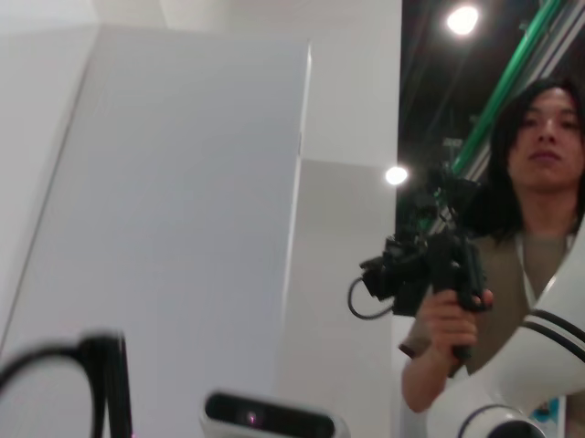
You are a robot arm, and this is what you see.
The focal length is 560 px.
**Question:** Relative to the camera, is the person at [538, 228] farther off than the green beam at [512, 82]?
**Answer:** nope

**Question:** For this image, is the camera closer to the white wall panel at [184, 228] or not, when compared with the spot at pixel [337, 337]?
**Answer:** yep

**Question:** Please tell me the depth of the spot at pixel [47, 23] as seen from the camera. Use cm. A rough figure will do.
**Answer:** Around 80cm.

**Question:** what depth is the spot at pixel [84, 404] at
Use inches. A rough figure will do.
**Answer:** Roughly 28in.

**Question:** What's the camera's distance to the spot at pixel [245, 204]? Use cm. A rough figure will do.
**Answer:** Estimated at 82cm.

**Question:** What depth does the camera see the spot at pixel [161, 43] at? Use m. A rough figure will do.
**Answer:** The spot at pixel [161, 43] sits about 0.95m away.

